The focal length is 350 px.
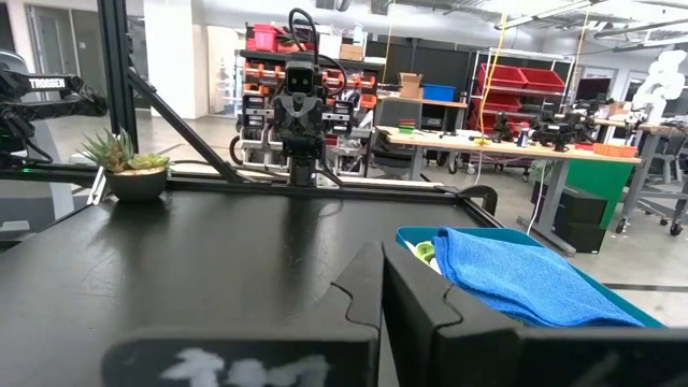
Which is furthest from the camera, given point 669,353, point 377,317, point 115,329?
point 115,329

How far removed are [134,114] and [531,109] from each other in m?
3.979

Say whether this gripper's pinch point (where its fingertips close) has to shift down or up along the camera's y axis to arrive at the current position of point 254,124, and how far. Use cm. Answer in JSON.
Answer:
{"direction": "up", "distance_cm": 46.2}

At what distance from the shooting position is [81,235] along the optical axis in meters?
0.492

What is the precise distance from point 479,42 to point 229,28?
130.10 inches

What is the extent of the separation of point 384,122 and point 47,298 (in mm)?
2844

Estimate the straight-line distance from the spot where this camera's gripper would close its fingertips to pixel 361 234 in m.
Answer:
0.472

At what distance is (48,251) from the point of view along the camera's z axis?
1.470 ft

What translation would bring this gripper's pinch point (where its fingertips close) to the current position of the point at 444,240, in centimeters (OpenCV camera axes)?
(9.2, 2.8, 25.4)

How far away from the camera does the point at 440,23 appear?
445.0 cm

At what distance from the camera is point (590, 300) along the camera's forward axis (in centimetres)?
29.3

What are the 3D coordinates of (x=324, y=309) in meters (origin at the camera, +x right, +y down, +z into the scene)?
(-0.004, 0.021, 0.064)

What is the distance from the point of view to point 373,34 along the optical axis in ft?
14.728

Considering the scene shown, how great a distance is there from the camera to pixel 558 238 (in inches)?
100.18

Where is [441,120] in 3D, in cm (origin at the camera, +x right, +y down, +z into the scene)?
(106.6, -83.2, 391.1)

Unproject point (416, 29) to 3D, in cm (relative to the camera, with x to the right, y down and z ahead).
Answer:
(90.5, -211.9, 446.2)

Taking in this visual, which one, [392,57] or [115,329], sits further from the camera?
[392,57]

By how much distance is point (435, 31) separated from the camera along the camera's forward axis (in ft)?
14.669

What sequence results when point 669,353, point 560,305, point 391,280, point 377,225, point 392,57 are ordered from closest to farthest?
point 669,353, point 391,280, point 560,305, point 377,225, point 392,57

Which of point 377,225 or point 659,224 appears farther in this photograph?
point 659,224

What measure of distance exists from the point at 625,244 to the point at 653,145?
0.787m

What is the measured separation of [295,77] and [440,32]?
4524mm

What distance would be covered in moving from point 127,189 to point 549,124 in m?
2.355

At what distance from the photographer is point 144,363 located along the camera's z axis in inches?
1.44

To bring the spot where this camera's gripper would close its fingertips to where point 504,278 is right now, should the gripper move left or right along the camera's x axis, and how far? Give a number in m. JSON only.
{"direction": "right", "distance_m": 0.127}

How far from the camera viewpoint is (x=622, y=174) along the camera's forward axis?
2500mm

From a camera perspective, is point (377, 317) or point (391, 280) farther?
point (391, 280)
